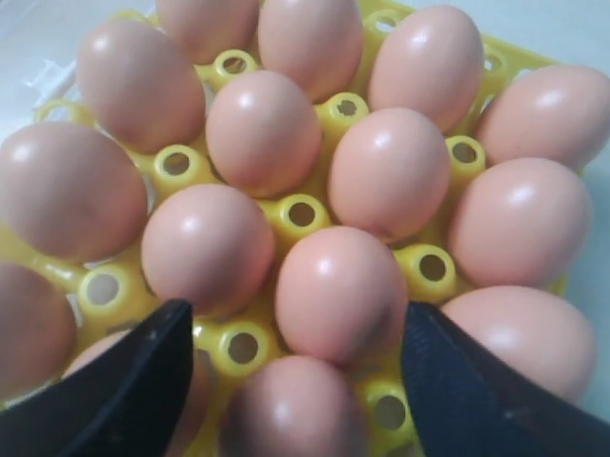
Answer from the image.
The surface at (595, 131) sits 163 millimetres from the camera.
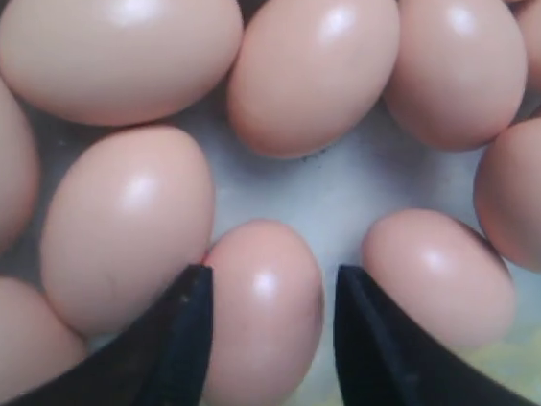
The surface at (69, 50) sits 103 millimetres from the camera.
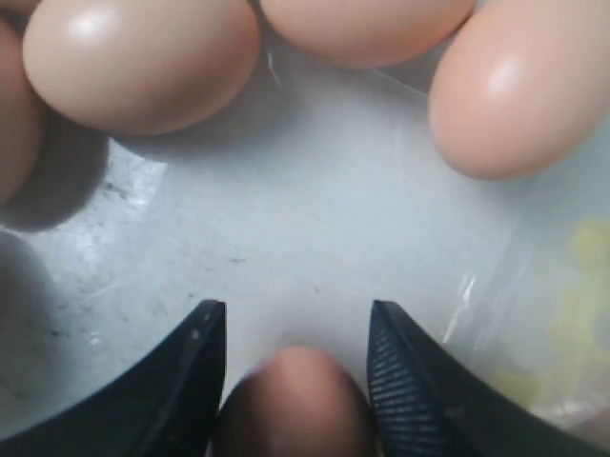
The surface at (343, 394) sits 103 millimetres from the camera.
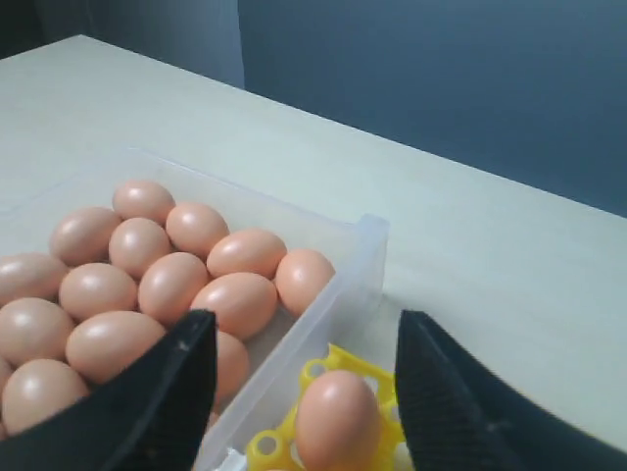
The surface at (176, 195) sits 412 millimetres from the camera.
